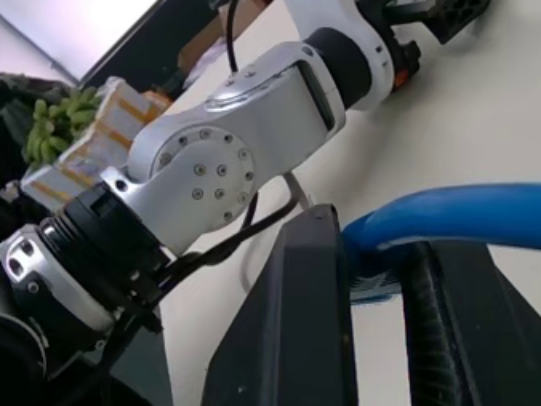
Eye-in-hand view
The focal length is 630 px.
does the spot at pixel (141, 298) exceed 0.2 meters in distance from the camera
A: No B: Yes
B: Yes
Estimate the real-world distance between the spot at pixel (340, 363) and the spot at pixel (362, 246).
A: 0.008 meters B: 0.013 meters C: 0.024 meters
C: 0.024 meters
How far is the spot at pixel (122, 342) from where the picture was taken?
A: 0.128 meters B: 0.346 meters C: 0.078 meters D: 0.211 meters
B: 0.346 meters
